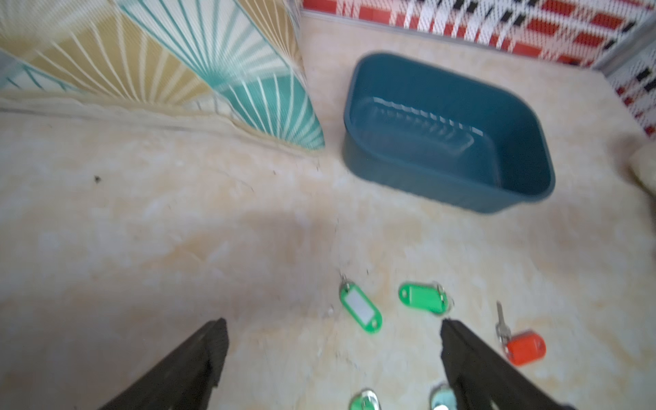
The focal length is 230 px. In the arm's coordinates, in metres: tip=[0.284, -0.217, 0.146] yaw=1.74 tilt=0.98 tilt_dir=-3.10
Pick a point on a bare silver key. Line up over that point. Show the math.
Bare silver key: pixel (504, 332)
Spot straight below the gripper: (304, 334)
Gap right in the picture ≈ 0.209 m
Gap up in the picture ≈ 0.002 m
Picture right, in the arm's axes = (cos(yaw), sin(yaw)) = (cos(1.74), sin(1.74)) = (-0.168, 0.986)
Picture up, in the arm's axes = (-sin(yaw), cos(yaw)) = (-0.986, -0.168)
Move = gap right · picture right + gap up · picture up = 0.209 · (-0.168, 0.986) + 0.002 · (-0.986, -0.168) = (-0.037, 0.206) m
Target = tip + move = (0.284, -0.217) + (-0.037, 0.206) = (0.247, -0.011) m
Distance to move = √((-0.037)² + 0.206²) = 0.209 m
Lined up to begin with (within 0.02 m)? 0.209 ≥ 0.02, so no
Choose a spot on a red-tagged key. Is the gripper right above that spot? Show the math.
Red-tagged key: pixel (524, 346)
Spot straight below the gripper: (304, 334)
Gap right in the picture ≈ 0.224 m
Gap up in the picture ≈ -0.011 m
Picture right, in the arm's axes = (cos(yaw), sin(yaw)) = (cos(1.74), sin(1.74)) = (-0.168, 0.986)
Picture up, in the arm's axes = (-sin(yaw), cos(yaw)) = (-0.986, -0.168)
Move = gap right · picture right + gap up · picture up = 0.224 · (-0.168, 0.986) + (-0.011) · (-0.986, -0.168) = (-0.027, 0.223) m
Target = tip + move = (0.284, -0.217) + (-0.027, 0.223) = (0.257, 0.006) m
Distance to move = √((-0.027)² + 0.223²) = 0.225 m
Lined up (within 0.02 m)? 0.225 ≥ 0.02, so no
